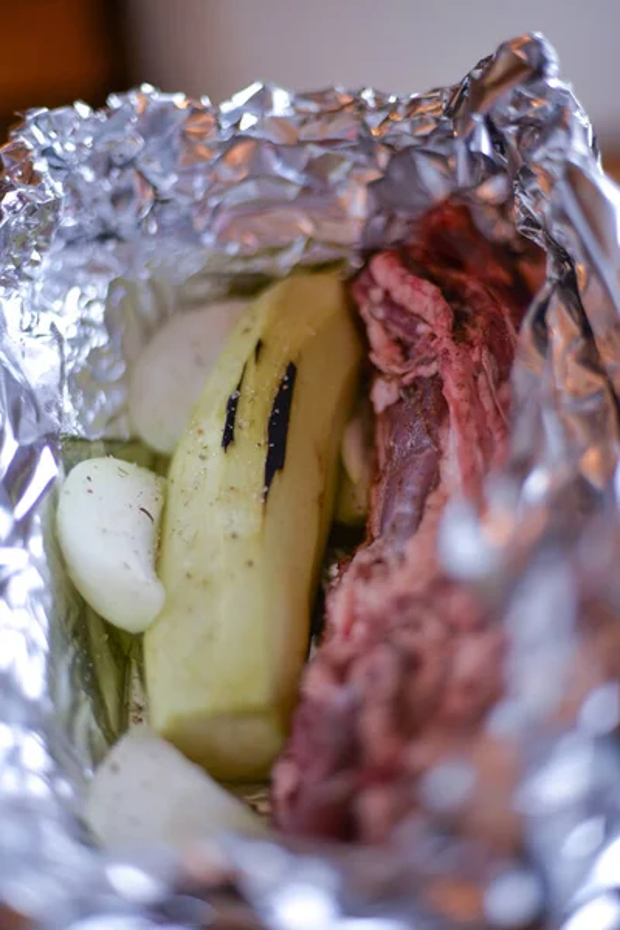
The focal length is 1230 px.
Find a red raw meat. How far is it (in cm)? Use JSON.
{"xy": [394, 580], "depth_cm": 31.6}
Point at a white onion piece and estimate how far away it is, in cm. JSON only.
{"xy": [160, 799], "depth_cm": 30.9}
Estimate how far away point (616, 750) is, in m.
0.28
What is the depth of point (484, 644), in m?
0.28
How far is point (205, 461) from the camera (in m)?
0.37
